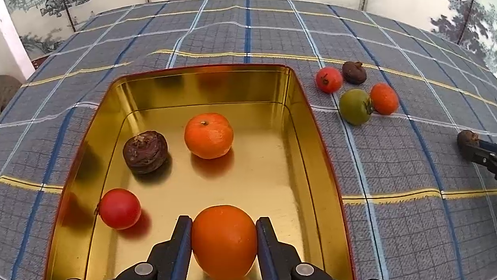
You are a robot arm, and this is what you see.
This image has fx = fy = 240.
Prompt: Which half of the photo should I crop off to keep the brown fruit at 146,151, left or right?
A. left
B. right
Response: B

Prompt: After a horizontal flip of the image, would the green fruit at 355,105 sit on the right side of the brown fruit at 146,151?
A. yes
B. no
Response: B

